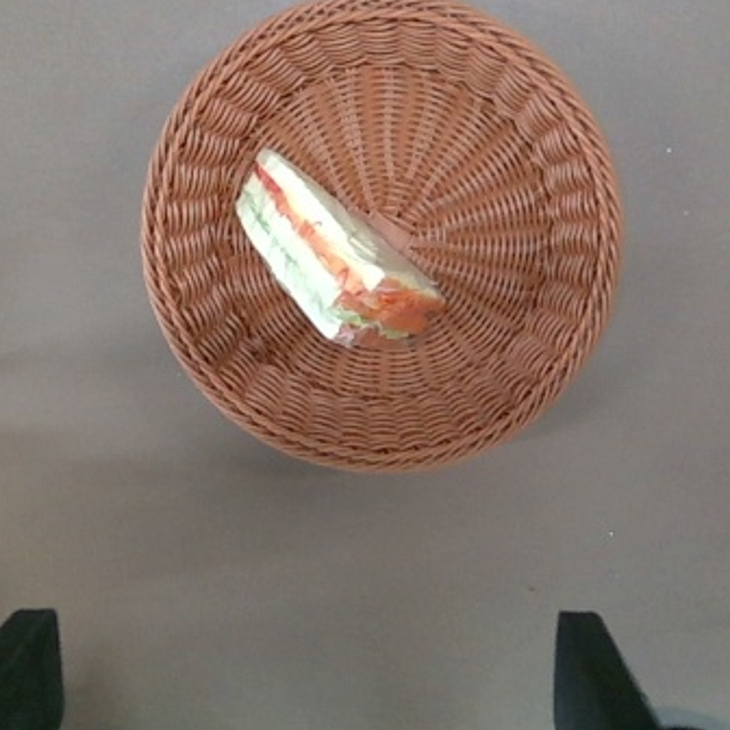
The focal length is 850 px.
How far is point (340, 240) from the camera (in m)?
0.468
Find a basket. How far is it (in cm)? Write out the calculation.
Location: (524, 322)
Edges: (142, 231), (622, 231)
Size in the image = 622 - 142 = 480 px
Real size ≈ 29.2 cm
Distance = focal length * real size / size in the image = 850 * 29.2 / 480 = 51.7 cm
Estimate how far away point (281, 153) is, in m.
0.542
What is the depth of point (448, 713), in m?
0.666
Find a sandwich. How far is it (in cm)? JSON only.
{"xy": [329, 248], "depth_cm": 46.8}
